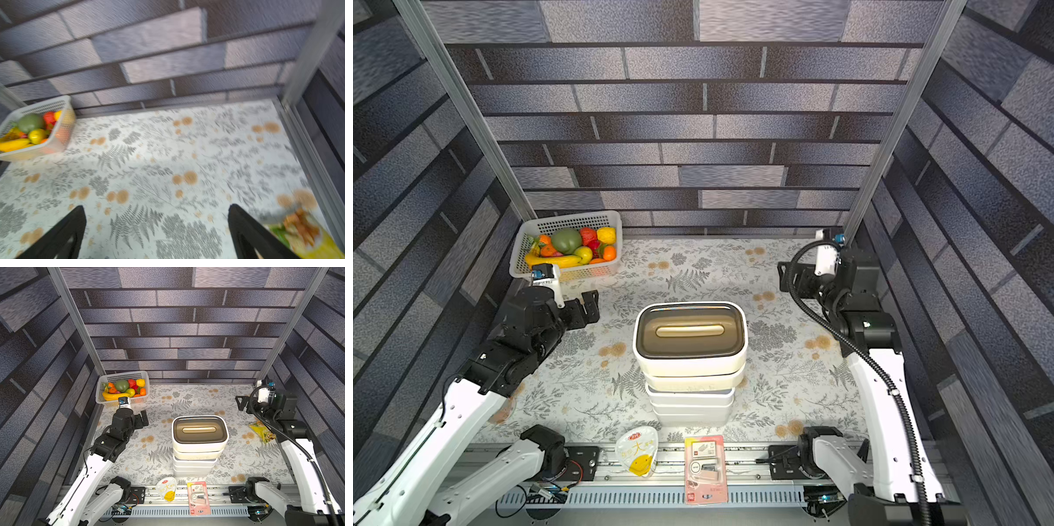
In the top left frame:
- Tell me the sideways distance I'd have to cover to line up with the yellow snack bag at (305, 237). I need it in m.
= right 0.278
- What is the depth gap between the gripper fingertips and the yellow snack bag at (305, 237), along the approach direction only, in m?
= 0.098
